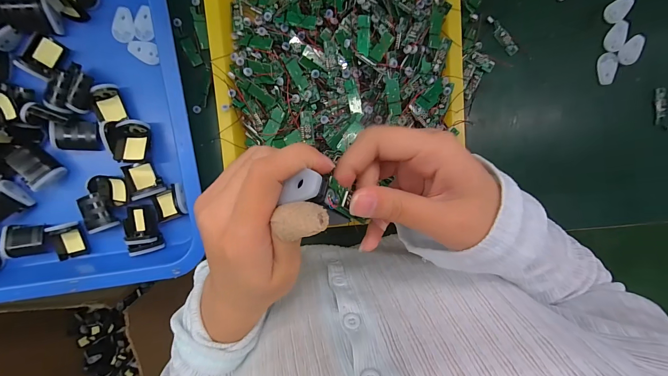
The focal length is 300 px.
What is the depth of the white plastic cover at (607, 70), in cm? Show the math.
Edge pixels: (607, 52), (607, 85)
Real span ≈ 3.9 cm
Span in pixels = 85 − 52 = 33 px
Depth = focal length × real span / span in pixels = 300 × 3.9 / 33 = 35.5 cm
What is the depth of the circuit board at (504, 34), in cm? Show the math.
Edge pixels: (487, 16), (516, 53)
Real span ≈ 5.3 cm
Span in pixels = √((516 − 487)² + (53 − 16)²) = 47 px
Depth = focal length × real span / span in pixels = 300 × 5.3 / 47 = 33.8 cm
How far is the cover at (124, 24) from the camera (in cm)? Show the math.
Edge pixels: (119, 6), (124, 43)
Real span ≈ 4.0 cm
Span in pixels = √((124 − 119)² + (43 − 6)²) = 37 px
Depth = focal length × real span / span in pixels = 300 × 4.0 / 37 = 32.4 cm
